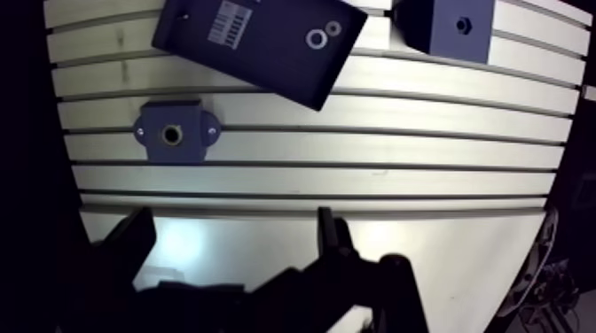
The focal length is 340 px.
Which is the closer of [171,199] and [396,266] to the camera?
[396,266]

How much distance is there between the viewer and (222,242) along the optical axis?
1.618 ft

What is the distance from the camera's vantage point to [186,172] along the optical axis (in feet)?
1.47

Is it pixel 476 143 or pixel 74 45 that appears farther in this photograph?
pixel 476 143

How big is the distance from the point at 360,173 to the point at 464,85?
0.19 metres

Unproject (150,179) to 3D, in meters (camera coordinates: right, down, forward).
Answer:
(-0.204, 0.005, 0.453)

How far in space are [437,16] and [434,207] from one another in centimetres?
29.3

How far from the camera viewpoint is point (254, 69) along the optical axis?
1.243 feet

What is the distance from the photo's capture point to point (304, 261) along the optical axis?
51.3 cm

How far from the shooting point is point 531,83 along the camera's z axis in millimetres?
389

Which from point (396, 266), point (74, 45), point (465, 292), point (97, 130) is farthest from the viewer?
point (465, 292)

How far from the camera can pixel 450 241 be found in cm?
50.2

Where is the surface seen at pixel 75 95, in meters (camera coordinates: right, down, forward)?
(-0.305, -0.113, 0.394)

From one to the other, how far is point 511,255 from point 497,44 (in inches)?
15.14

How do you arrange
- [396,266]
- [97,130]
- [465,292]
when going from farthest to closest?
1. [465,292]
2. [97,130]
3. [396,266]

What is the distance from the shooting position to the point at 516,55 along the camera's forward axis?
1.217 feet

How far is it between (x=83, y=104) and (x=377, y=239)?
466mm

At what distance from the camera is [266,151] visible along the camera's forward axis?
436 mm

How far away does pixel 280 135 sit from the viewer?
42.7 centimetres

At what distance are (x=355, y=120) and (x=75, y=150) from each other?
15.78 inches

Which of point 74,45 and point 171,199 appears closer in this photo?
point 74,45

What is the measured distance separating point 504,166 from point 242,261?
436 mm

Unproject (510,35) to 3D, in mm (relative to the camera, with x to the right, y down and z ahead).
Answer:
(294, -191, 365)
